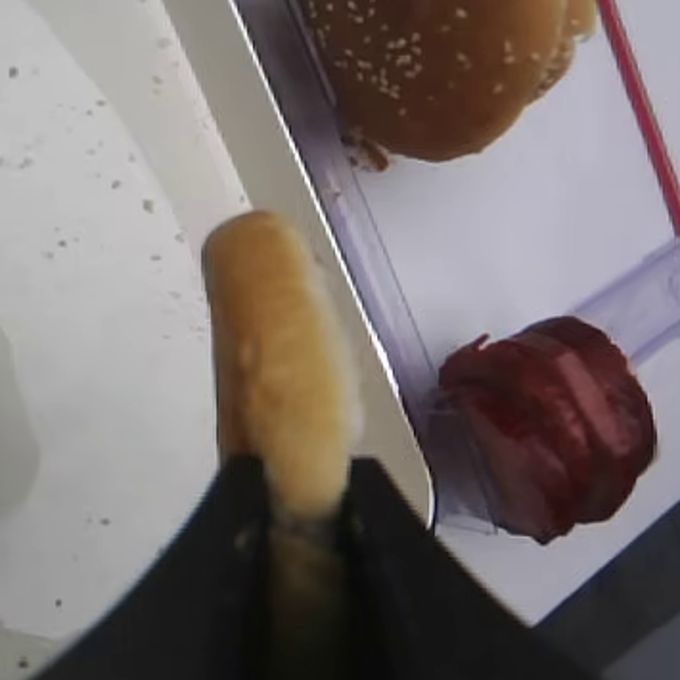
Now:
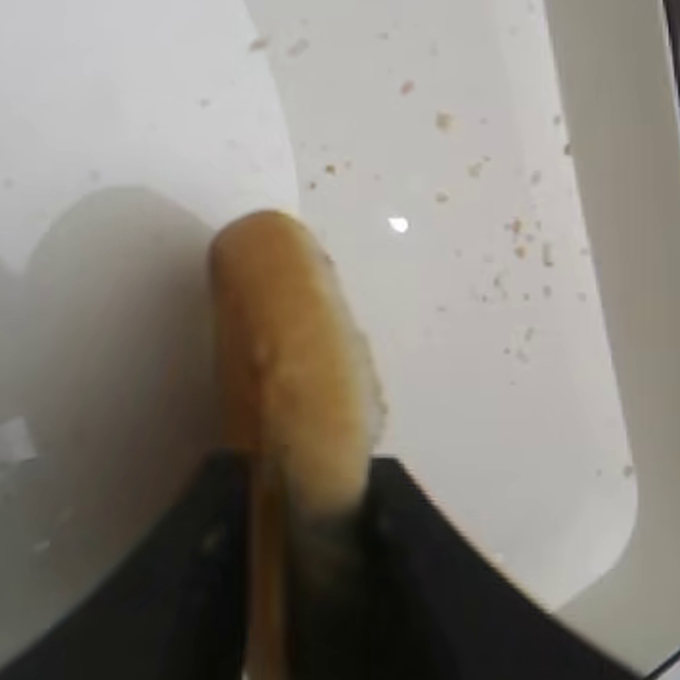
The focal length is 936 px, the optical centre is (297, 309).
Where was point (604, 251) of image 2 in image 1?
hidden
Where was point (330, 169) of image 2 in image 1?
[62, 244]
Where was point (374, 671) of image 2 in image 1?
on the gripper
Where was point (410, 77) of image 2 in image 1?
[116, 178]
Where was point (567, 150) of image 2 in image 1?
hidden
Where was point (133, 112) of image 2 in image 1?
out of view
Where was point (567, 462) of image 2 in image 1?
hidden
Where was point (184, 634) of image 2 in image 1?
on the gripper
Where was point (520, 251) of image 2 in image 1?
hidden
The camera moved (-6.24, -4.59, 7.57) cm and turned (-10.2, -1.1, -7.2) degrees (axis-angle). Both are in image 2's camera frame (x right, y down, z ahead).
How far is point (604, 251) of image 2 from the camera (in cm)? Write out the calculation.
Match in image 1: hidden, so can't triangulate
Depth ~ 22.1 cm
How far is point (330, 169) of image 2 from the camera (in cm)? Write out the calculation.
Match in image 1: (62, 244)
Lens distortion: small
Corrected for the turn = (62, 244) rotated by (10.2, 1.1, 7.2) degrees = (95, 45)
Shift in x = 95 - 330 = -235 px
Pixels from centre = 95 - 297 = -202 px
Depth = (focal length * move right - pixels from centre * move ahead) / shift = (936 * (-6.24) - (-202) * 7.57) / (-235) = (-5840.64 - (-1529.14)) / (-235) = -4311.5 / (-235) = 18.3 cm
